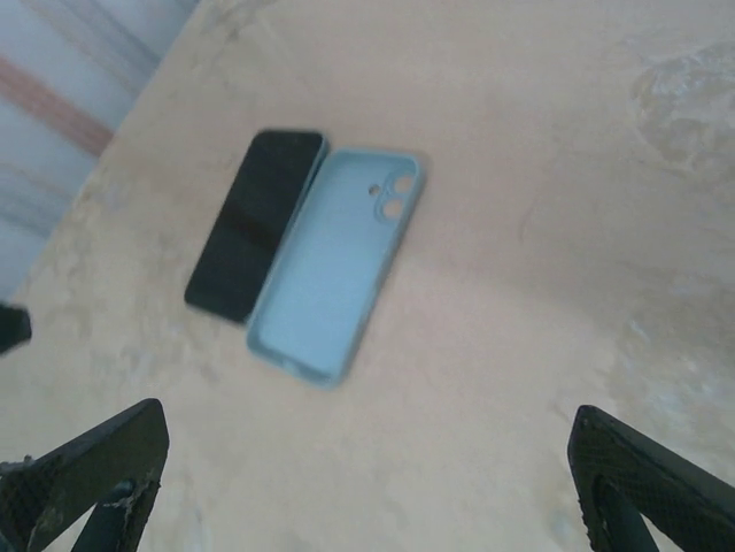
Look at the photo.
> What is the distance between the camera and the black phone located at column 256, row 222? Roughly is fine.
Depth: 0.32 m.
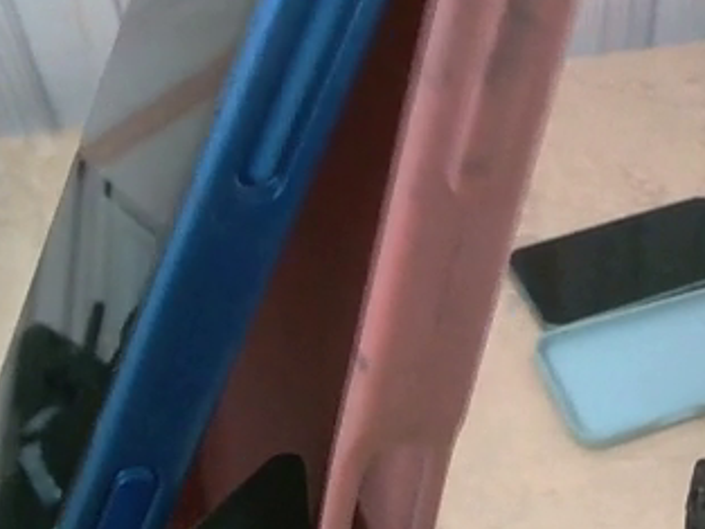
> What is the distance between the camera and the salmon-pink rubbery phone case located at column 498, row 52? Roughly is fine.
Depth: 0.06 m.
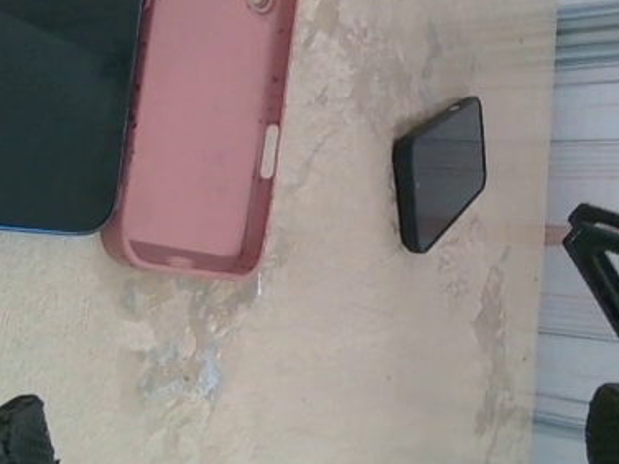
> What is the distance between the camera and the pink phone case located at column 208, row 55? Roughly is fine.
Depth: 0.23 m.
